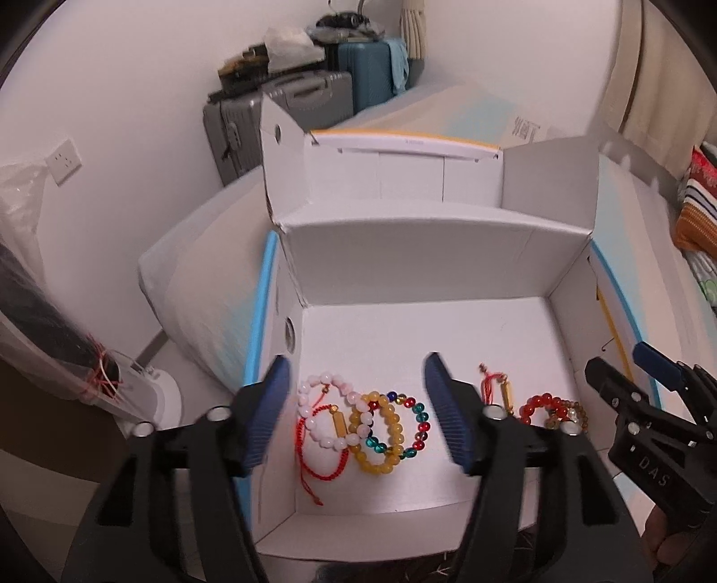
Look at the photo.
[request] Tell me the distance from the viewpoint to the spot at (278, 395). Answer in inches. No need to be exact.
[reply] 4
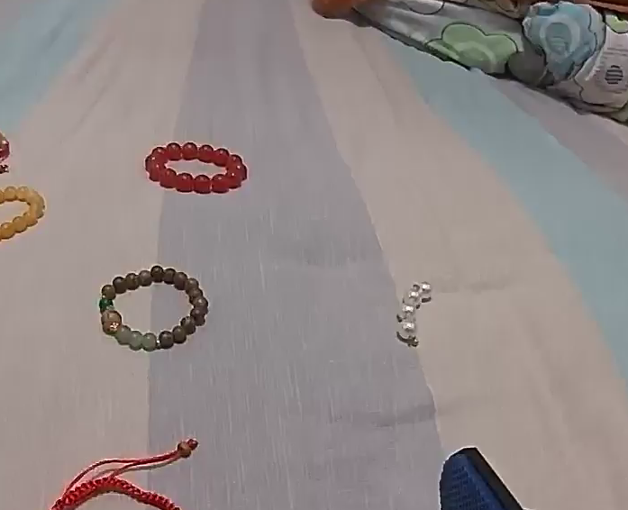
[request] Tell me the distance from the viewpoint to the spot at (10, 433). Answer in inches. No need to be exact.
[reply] 9
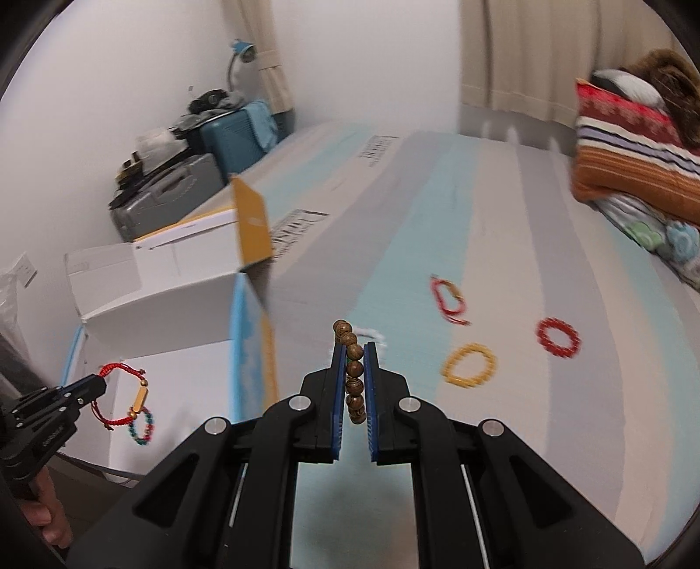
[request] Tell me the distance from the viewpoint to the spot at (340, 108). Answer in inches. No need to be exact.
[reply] 42
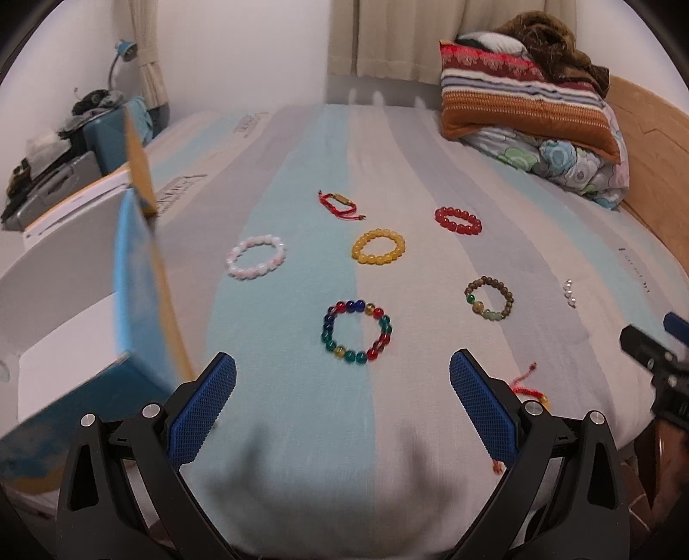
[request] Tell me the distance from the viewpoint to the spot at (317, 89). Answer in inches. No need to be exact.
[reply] 38
